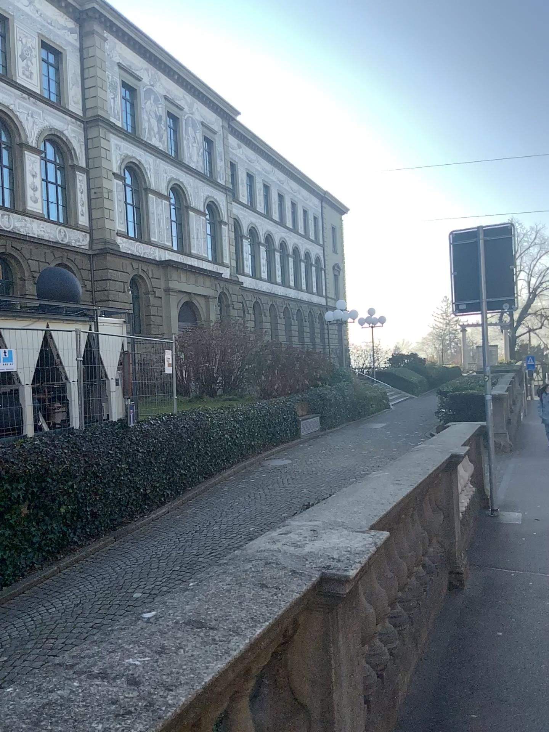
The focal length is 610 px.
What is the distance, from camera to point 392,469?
362cm

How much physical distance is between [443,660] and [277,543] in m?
2.06

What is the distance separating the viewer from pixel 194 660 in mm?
1191

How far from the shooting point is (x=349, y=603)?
77.9 inches

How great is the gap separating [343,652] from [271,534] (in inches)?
17.3

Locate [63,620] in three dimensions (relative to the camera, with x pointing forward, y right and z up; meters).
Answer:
(1.43, -0.50, -0.62)

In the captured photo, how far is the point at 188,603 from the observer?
1.47 meters

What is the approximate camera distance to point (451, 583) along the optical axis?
466 cm

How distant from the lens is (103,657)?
1174 mm

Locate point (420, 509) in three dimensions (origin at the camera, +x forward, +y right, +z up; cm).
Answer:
(405, 98, -101)

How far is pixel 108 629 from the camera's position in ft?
4.32

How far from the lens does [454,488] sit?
15.9 ft

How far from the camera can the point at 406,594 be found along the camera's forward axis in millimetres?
3543

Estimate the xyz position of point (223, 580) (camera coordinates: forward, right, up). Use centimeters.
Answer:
(164, -14, -60)
